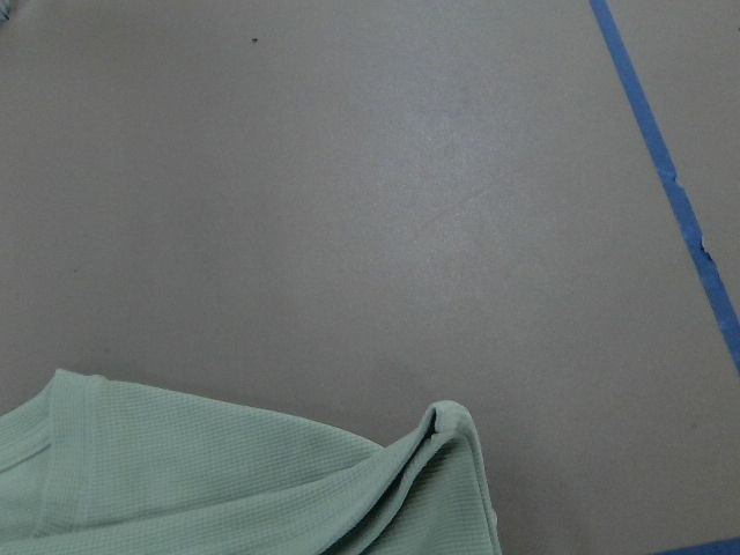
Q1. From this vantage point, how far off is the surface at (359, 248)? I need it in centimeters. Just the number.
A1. 28.5

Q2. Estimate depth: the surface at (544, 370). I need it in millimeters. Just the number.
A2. 259

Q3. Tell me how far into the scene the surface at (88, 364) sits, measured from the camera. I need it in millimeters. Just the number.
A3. 272

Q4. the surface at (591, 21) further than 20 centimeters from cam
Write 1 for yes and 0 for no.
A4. 1

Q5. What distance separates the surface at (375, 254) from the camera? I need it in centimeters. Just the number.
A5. 28.4

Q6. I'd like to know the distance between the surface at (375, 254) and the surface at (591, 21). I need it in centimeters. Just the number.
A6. 20.4

